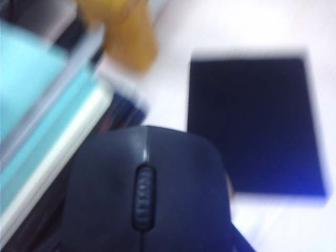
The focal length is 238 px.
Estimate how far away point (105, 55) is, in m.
0.390
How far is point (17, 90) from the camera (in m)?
0.289
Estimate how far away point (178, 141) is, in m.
0.084
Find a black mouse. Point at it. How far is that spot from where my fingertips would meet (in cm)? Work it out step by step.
Where the fingertips would meet: pixel (149, 222), depth ≈ 9.5 cm
Black mouse: pixel (149, 189), depth ≈ 7.5 cm
Ahead = object depth - fingertip depth = 7.5 - 9.5 = -2.0 cm
Right of the fingertips ≈ 0.2 cm
Down from the fingertips ≈ -1.8 cm
Straight-line distance = √(ahead² + right² + down²) = √((-2.0)² + 0.2² + (-1.8)²) = 2.7 cm
